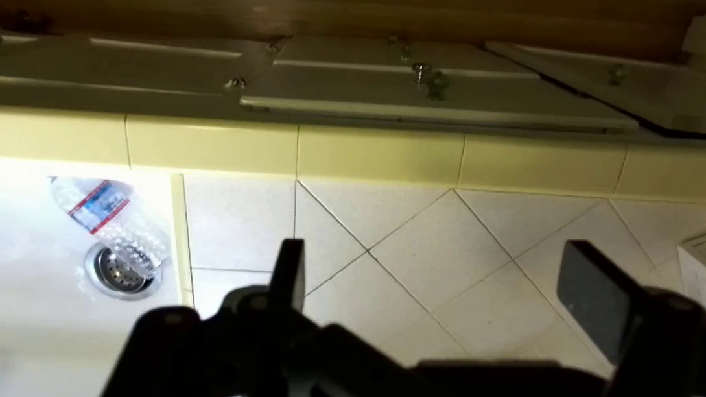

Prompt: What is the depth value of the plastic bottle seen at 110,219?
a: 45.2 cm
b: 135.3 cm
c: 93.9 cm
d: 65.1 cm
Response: d: 65.1 cm

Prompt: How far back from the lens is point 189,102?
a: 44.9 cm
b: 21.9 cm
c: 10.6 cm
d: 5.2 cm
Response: a: 44.9 cm

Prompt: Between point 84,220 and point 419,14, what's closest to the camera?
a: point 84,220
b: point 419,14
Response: a: point 84,220

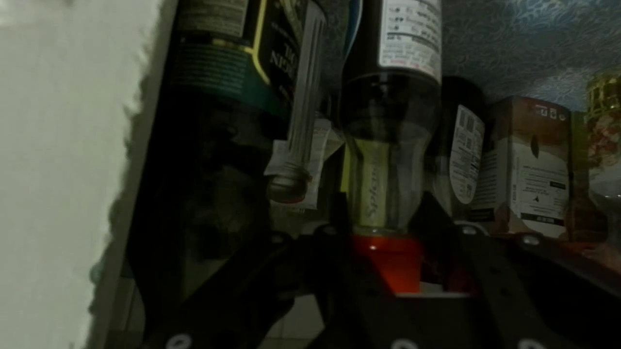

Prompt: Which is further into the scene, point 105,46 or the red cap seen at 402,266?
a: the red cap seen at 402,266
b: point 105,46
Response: a: the red cap seen at 402,266

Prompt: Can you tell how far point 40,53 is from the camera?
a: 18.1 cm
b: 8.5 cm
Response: b: 8.5 cm

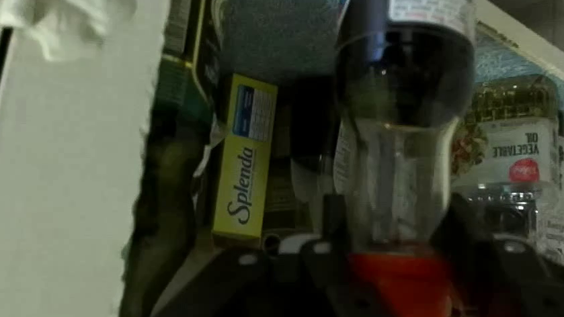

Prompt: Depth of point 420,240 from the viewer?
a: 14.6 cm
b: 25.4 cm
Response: a: 14.6 cm

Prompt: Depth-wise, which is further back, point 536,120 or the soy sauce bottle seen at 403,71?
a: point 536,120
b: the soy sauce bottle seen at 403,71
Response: a: point 536,120

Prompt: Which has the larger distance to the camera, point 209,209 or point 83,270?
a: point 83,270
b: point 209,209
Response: b: point 209,209

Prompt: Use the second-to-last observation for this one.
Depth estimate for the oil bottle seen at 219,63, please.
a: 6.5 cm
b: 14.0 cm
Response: b: 14.0 cm

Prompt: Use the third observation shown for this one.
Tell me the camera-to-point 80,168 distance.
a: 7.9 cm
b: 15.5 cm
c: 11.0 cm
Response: b: 15.5 cm

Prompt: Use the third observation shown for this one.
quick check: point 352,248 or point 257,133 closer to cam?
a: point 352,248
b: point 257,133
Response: a: point 352,248

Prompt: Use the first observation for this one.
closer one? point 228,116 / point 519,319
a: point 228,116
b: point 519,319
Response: a: point 228,116

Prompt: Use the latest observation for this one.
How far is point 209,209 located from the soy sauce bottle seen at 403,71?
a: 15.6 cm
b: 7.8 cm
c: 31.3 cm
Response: c: 31.3 cm

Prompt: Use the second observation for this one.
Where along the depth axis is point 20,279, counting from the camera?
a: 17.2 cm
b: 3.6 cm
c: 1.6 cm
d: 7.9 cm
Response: d: 7.9 cm

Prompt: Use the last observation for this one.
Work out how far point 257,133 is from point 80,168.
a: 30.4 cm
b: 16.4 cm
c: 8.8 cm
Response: a: 30.4 cm

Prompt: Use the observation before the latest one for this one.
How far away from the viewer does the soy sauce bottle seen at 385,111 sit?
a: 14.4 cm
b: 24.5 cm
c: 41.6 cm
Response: a: 14.4 cm

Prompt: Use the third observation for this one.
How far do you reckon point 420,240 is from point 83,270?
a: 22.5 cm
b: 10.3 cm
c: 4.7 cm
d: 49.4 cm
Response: b: 10.3 cm

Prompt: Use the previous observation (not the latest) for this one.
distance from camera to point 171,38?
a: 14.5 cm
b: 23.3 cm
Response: a: 14.5 cm

